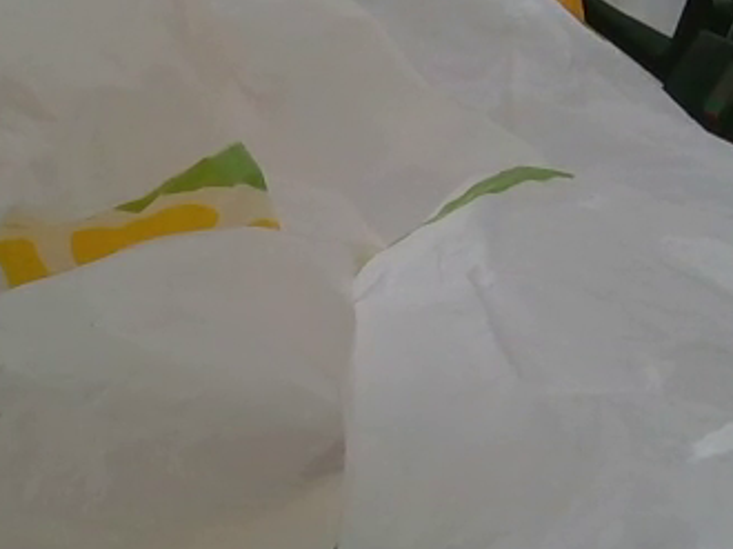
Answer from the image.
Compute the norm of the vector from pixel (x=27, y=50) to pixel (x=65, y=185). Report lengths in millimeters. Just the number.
38

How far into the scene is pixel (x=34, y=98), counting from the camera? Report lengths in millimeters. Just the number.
234

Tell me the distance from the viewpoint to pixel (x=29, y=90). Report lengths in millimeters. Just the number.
233

